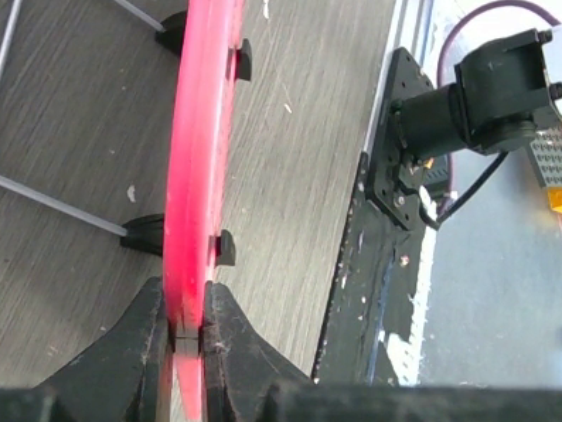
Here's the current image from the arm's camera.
farther object (the surface at column 476, row 293 | the surface at column 145, row 400) ... the surface at column 476, row 293
depth to the surface at column 99, row 240 ... 33.4 cm
closer to camera (the surface at column 394, row 207 vs the surface at column 489, row 285) ... the surface at column 394, row 207
the surface at column 402, row 340 depth value ... 55.5 cm
estimated depth of the surface at column 544, row 371 ... 79.5 cm
